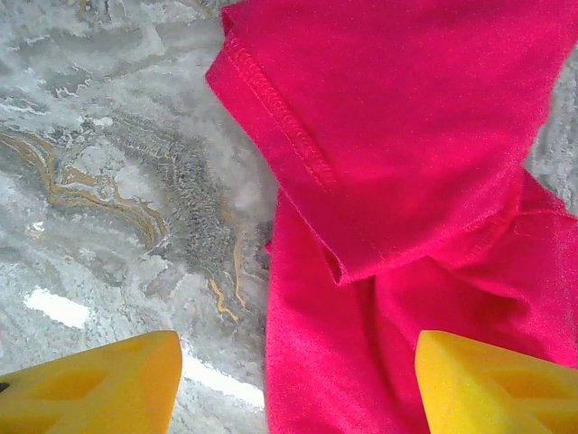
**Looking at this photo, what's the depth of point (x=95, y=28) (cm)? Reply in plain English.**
The distance between the lens and point (x=95, y=28) is 14.5 cm.

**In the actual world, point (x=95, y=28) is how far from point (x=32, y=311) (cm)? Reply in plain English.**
The Euclidean distance from point (x=95, y=28) to point (x=32, y=311) measures 13.3 cm.

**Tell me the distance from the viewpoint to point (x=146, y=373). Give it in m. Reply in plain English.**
The depth of point (x=146, y=373) is 0.075 m.

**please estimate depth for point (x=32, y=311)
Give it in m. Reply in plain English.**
Point (x=32, y=311) lies at roughly 0.168 m from the camera.

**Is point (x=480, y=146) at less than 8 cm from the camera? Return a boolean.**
False

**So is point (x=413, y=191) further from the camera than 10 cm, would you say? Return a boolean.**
True

